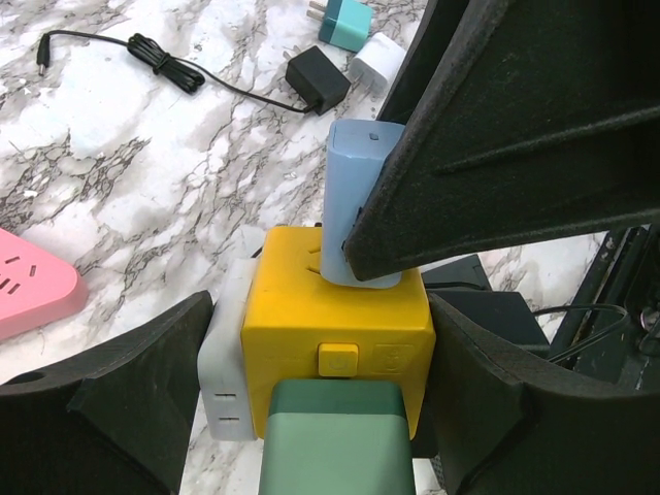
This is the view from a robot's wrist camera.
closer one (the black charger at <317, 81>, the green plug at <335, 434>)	the green plug
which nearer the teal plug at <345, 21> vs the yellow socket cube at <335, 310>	the yellow socket cube
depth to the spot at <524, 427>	6.7 centimeters
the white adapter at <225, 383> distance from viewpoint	13.1 centimeters
